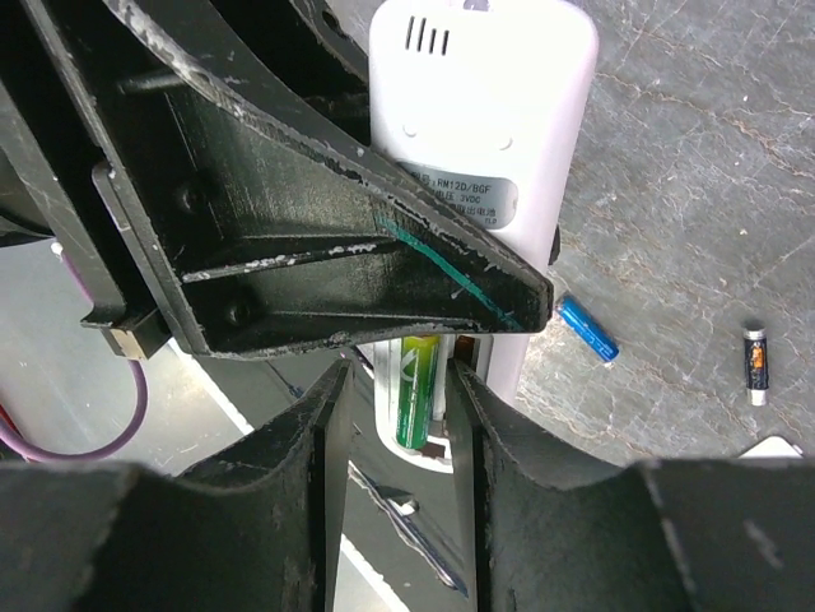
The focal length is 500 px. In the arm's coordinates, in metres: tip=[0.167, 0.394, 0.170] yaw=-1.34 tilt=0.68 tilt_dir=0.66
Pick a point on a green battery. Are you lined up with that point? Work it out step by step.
Green battery: at (420, 349)
Where the gripper would land if it went straight down: (397, 367)
Error right in the picture ≈ 0.011 m
Error up in the picture ≈ 0.011 m
Picture right, in the arm's axes = (cos(yaw), sin(yaw)) = (cos(-1.34), sin(-1.34)) = (0.229, -0.973)
Picture up, in the arm's axes = (-sin(yaw), cos(yaw)) = (0.973, 0.229)
Move = error right · picture right + error up · picture up = 0.011 · (0.229, -0.973) + 0.011 · (0.973, 0.229) = (0.013, -0.008) m
Target = tip + move = (0.167, 0.394) + (0.013, -0.008) = (0.180, 0.386) m
Length of the move = √(0.013² + (-0.008)²) = 0.015 m
Lined up (within 0.02 m)? 0.015 < 0.02, so yes
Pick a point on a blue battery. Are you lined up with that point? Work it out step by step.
Blue battery: at (578, 319)
Where the gripper would land if it went straight down: (397, 367)
Error right in the picture ≈ 0.055 m
Error up in the picture ≈ -0.024 m (as if seen from straight overhead; perspective puts the point's pixel above the landing spot)
Picture right, in the arm's axes = (cos(yaw), sin(yaw)) = (cos(-1.34), sin(-1.34)) = (0.229, -0.973)
Picture up, in the arm's axes = (-sin(yaw), cos(yaw)) = (0.973, 0.229)
Move = error right · picture right + error up · picture up = 0.055 · (0.229, -0.973) + (-0.024) · (0.973, 0.229) = (-0.011, -0.059) m
Target = tip + move = (0.167, 0.394) + (-0.011, -0.059) = (0.156, 0.335) m
Length of the move = √((-0.011)² + (-0.059)²) = 0.060 m
Lined up (within 0.02 m)? 0.060 ≥ 0.02, so no
